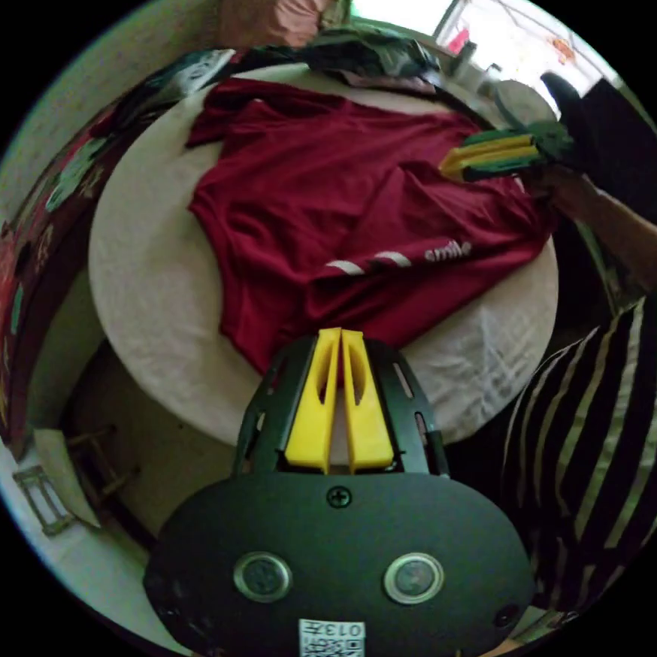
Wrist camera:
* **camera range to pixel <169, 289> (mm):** 181
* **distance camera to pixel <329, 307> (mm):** 184
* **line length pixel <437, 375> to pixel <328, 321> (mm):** 127
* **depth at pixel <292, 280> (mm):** 188
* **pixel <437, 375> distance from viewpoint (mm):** 198
